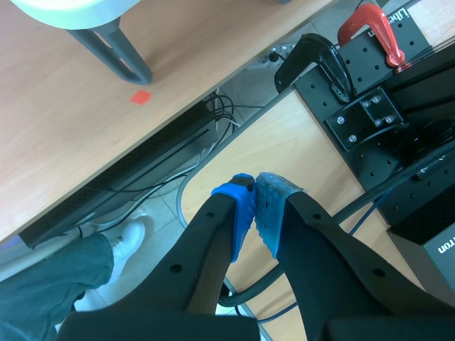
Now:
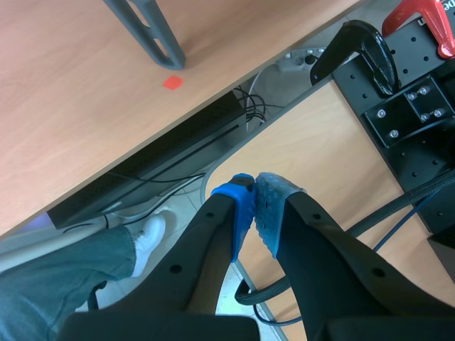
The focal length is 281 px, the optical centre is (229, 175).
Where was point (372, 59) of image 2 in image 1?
[330, 69]
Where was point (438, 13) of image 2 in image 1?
[384, 26]
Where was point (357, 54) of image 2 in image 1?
[316, 64]
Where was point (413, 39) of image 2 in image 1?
[365, 49]
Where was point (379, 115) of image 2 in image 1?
[338, 122]
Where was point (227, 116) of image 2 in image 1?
[196, 122]
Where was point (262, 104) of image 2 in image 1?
[231, 104]
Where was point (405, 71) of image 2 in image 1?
[359, 79]
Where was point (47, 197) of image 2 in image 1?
[17, 220]
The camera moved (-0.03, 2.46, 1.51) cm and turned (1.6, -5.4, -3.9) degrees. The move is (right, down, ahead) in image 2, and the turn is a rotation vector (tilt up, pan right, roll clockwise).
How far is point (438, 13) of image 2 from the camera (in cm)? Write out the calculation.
In image 1: (384, 26)
Lens distortion: small
With the camera's turn undone = (384, 26) rotated by (-1.6, 5.4, 3.9) degrees = (428, 39)
Shift in y = 39 - 13 = 26 px
Pixels from centre = 39 - 175 = -136 px
Depth = (focal length · move down - pixels from centre · move ahead) / shift = (281 · 2.46 - (-136) · 1.51) / 26 = (691.26 - (-205.36)) / 26 = 896.62 / 26 = 34.5 cm
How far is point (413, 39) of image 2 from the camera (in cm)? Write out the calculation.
In image 1: (365, 49)
Lens distortion: small
With the camera's turn undone = (365, 49) rotated by (-1.6, 5.4, 3.9) degrees = (406, 63)
Shift in y = 63 - 39 = 24 px
Pixels from centre = 63 - 175 = -112 px
Depth = (focal length · move down - pixels from centre · move ahead) / shift = (281 · 2.46 - (-112) · 1.51) / 24 = (691.26 - (-169.12)) / 24 = 860.38 / 24 = 35.8 cm
